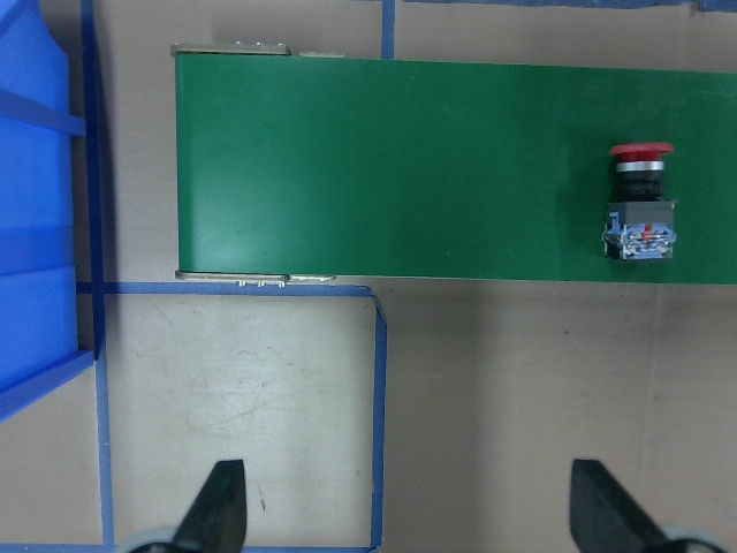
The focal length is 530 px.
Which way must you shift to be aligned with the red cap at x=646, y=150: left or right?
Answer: Right
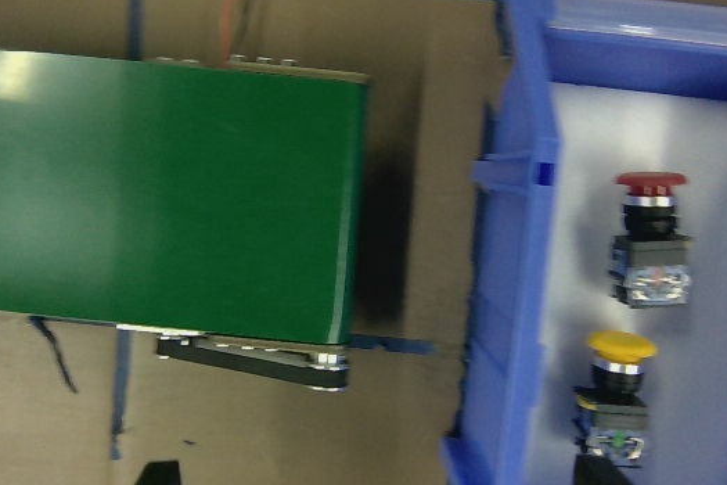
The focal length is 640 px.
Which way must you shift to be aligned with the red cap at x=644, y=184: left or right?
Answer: Right
